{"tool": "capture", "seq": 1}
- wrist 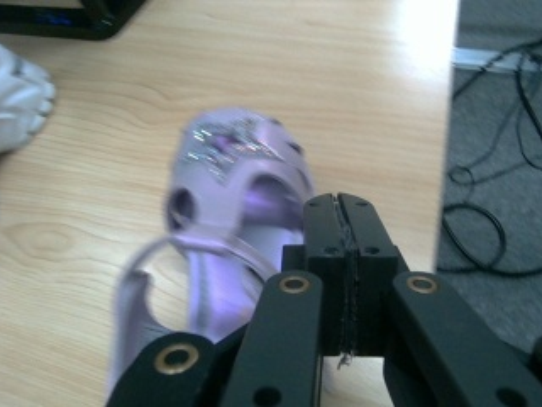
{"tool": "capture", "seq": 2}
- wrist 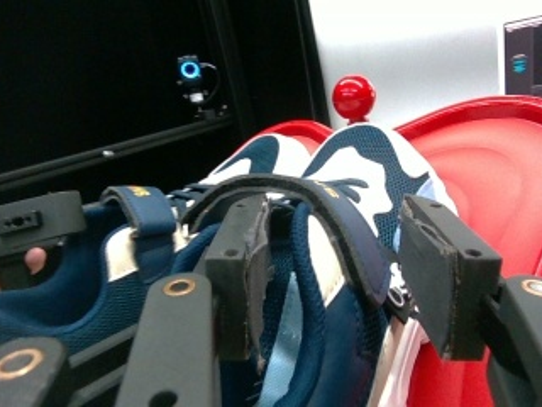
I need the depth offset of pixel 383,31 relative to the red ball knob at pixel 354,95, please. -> 116.8 centimeters
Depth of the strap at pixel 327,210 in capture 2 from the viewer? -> 11.3 centimeters
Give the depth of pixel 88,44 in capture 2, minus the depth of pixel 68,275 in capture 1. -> 89.0 centimeters
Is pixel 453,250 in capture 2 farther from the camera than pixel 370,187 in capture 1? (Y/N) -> N
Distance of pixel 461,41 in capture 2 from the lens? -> 128.8 centimeters
